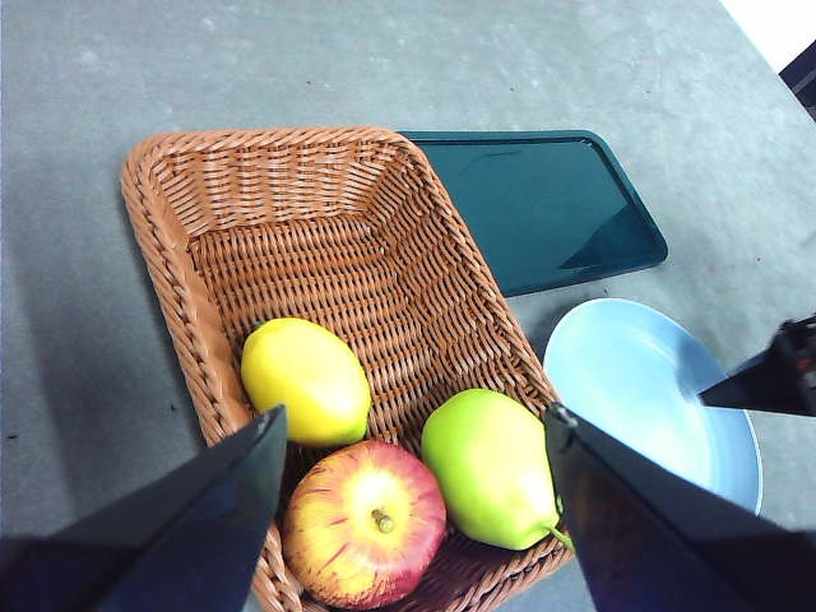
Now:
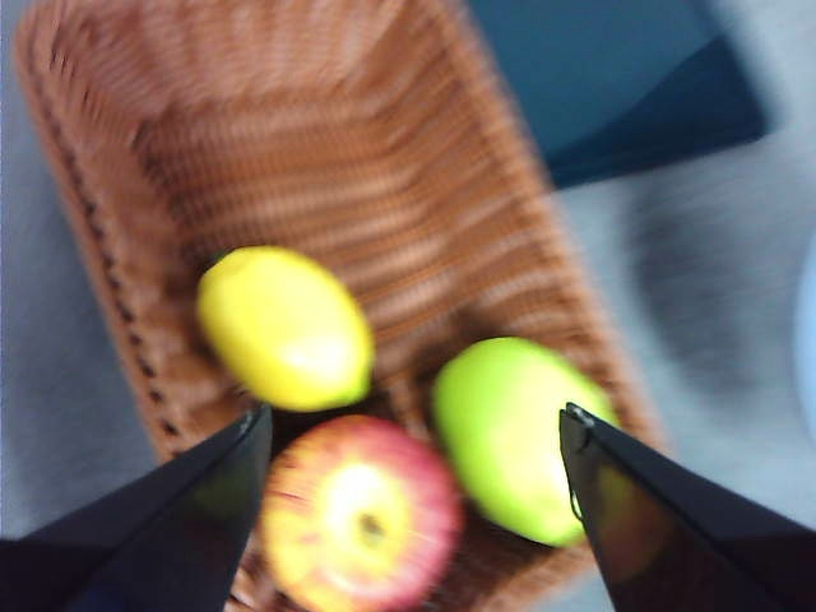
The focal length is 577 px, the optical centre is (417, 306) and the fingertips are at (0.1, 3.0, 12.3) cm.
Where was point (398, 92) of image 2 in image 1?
[386, 218]
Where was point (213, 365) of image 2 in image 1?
[250, 409]
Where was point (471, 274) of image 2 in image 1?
[446, 349]
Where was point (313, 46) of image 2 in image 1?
[325, 184]
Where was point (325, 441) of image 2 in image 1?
[348, 453]
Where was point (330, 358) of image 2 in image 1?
[343, 397]
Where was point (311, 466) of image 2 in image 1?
[338, 468]
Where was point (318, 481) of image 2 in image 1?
[344, 479]
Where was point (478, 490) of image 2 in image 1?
[461, 500]
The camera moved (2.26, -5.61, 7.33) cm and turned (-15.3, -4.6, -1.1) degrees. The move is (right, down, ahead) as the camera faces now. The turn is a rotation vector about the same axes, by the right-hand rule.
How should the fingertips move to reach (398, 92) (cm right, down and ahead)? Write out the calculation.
Match in image 1: (386, 218)
Lens distortion: small
With the camera's turn undone = (386, 218) rotated by (15.3, 4.6, 1.1) degrees = (435, 49)
Shift in y = 49 − 92 = -43 px
Pixels from centre = 49 − 306 = -257 px
Depth = (focal length × move down − pixels from centre × move ahead) ÷ shift = (577 × (-5.61) − (-257) × 7.33) ÷ (-43) = (-3236.97 − (-1883.81)) ÷ (-43) = -1353.16 ÷ (-43) = 31.5 cm
Right of the camera = (x − centre x) × depth ÷ focal length = (398 − 417) × 31.5 ÷ 577 = -1.0 cm
Down from the camera = (y − centre y) × depth ÷ focal length = (92 − 306) × 31.5 ÷ 577 = -11.7 cm
Offset = (right, down, depth) − fingertips = (-1.0, -11.7, 31.5) − (0.1, 3.0, 12.3) = (-1.1, -14.7, 19.2) cm
Between the fingers? no
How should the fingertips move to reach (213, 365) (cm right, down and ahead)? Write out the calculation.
Match in image 1: (250, 409)
Lens distortion: small
With the camera's turn undone = (250, 409) rotated by (15.3, 4.6, 1.1) degrees = (300, 250)
Shift in y = 250 − 365 = -115 px
Pixels from centre = 250 − 306 = -56 px
Depth = (focal length × move down − pixels from centre × move ahead) ÷ shift = (577 × (-5.61) − (-56) × 7.33) ÷ (-115) = (-3236.97 − (-410.48)) ÷ (-115) = -2826.49 ÷ (-115) = 24.6 cm
Right of the camera = (x − centre x) × depth ÷ focal length = (213 − 417) × 24.6 ÷ 577 = -8.7 cm
Down from the camera = (y − centre y) × depth ÷ focal length = (365 − 306) × 24.6 ÷ 577 = 2.5 cm
Offset = (right, down, depth) − fingertips = (-8.7, 2.5, 24.6) − (0.1, 3.0, 12.3) = (-8.8, -0.5, 12.3) cm
Between the fingers? no
